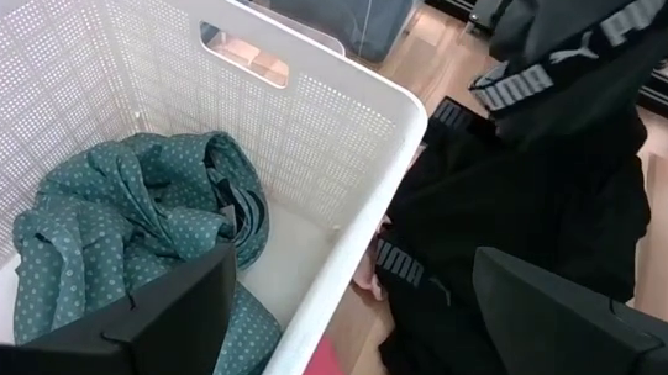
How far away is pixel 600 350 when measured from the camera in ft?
0.214

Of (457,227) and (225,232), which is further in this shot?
(457,227)

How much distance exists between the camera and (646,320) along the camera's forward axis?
6.8 centimetres

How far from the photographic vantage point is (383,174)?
27.5 centimetres

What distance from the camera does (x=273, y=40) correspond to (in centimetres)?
28.7

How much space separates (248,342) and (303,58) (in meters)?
0.227

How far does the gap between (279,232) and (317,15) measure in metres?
0.327

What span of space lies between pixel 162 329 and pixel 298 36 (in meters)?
0.246

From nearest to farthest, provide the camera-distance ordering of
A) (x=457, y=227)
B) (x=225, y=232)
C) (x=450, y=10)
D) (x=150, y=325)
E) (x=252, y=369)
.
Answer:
(x=150, y=325)
(x=252, y=369)
(x=225, y=232)
(x=457, y=227)
(x=450, y=10)

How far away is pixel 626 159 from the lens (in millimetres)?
452

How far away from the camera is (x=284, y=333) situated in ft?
1.175

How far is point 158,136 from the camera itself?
41.4cm

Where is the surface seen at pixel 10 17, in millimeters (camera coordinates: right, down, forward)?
(-227, -119, 274)

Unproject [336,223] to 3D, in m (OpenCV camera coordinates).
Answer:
(0.002, 0.038, 0.412)

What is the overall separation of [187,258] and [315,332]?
7.69 inches

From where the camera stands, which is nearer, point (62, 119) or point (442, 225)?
point (62, 119)

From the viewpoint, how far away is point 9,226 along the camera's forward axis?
34.4cm

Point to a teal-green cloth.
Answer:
(143,248)
